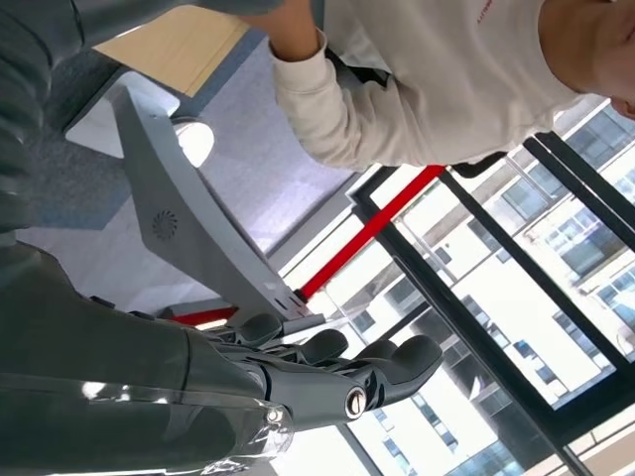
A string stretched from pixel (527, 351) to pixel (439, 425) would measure ninety-nine centimetres.
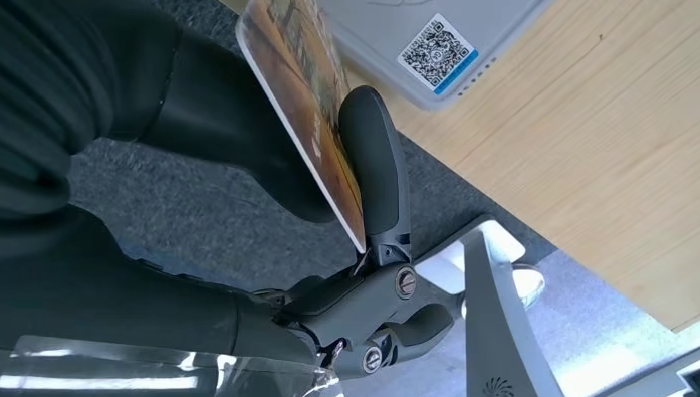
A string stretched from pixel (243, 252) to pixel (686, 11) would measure one hundred thirty-three centimetres.
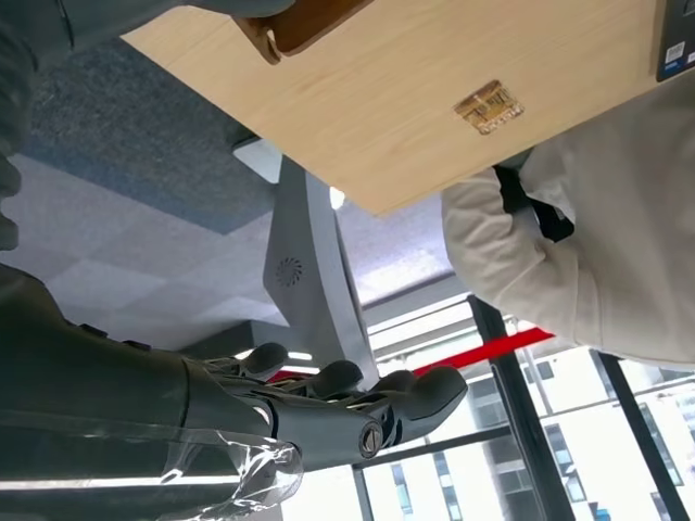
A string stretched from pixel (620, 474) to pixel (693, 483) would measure thirty-five centimetres.
